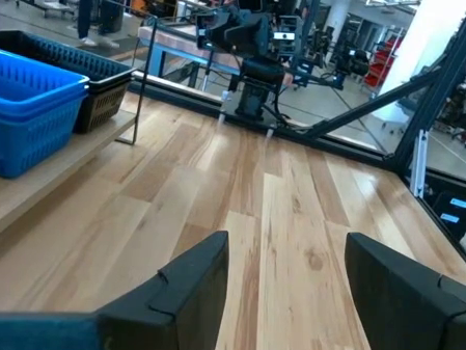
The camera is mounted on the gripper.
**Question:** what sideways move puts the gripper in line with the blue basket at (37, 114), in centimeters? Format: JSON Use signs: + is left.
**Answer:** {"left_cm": 18.6}

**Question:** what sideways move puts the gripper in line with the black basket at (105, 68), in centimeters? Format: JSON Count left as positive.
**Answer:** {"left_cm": 21.6}

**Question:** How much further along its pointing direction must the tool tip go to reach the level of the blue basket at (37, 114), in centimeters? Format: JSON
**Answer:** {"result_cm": 16.7}

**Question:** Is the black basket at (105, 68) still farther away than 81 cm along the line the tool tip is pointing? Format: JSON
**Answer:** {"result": false}

